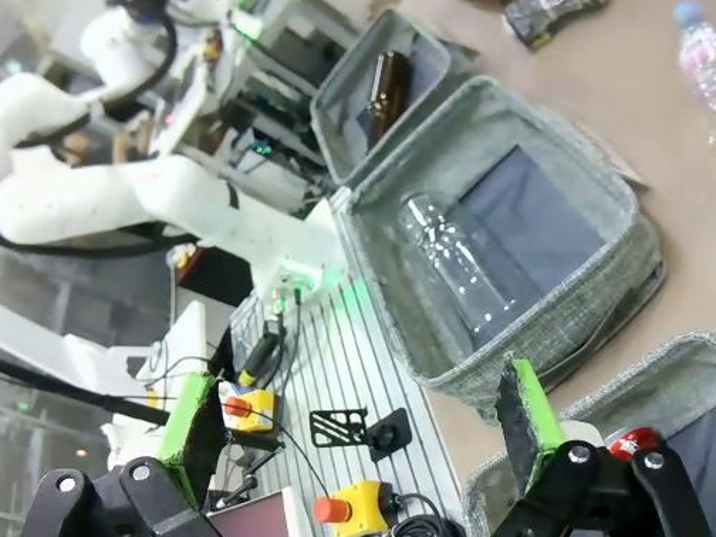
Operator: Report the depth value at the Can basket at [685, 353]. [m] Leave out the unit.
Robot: 0.290
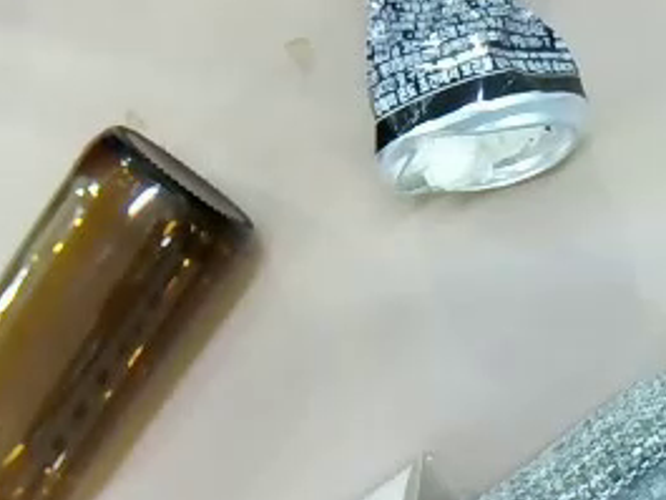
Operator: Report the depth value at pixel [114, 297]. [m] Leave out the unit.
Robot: 0.229
